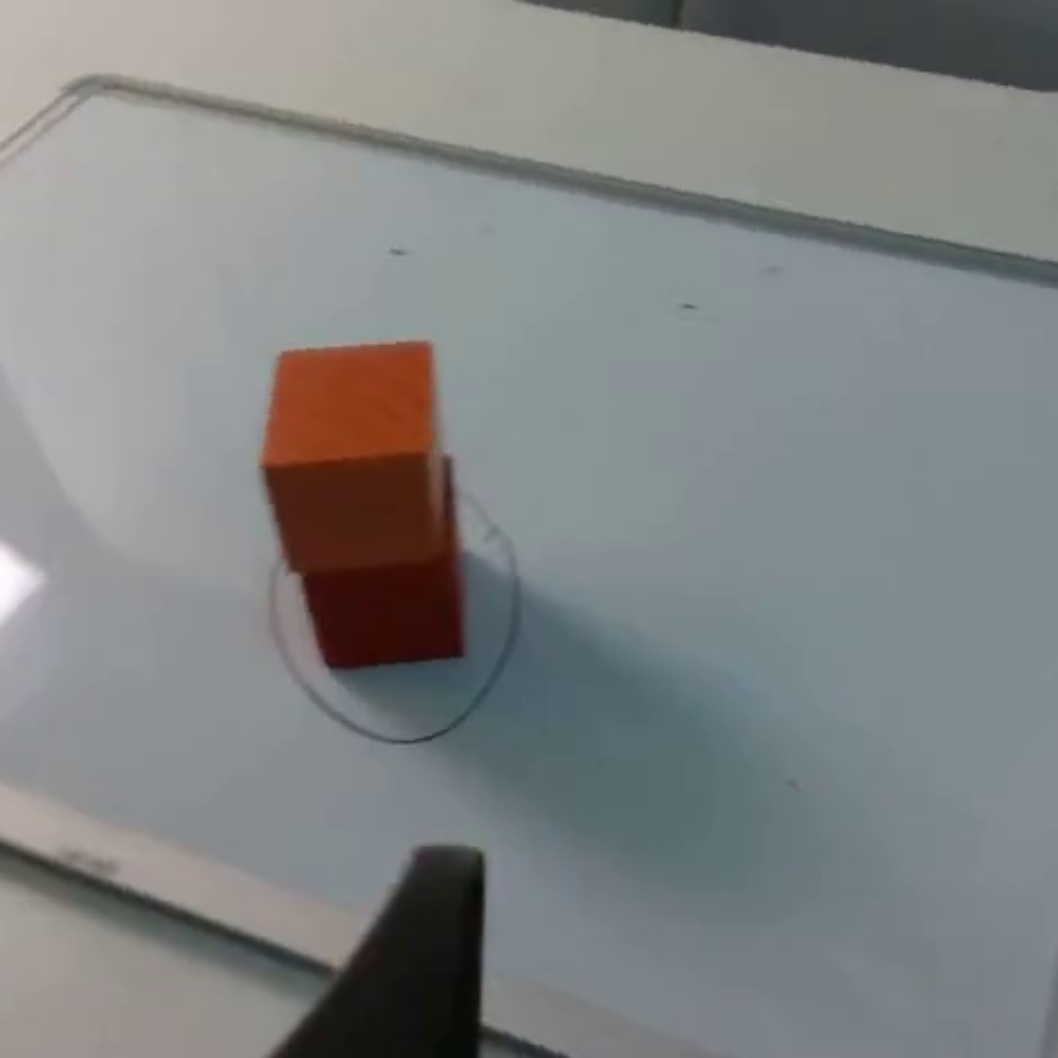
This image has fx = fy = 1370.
What's the as-the-crow-flies distance from the orange cube at pixel (x=354, y=440) to the red cube at pixel (x=386, y=611)? Give it in centimeters. A rough figure will do. Format: JSON
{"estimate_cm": 7}
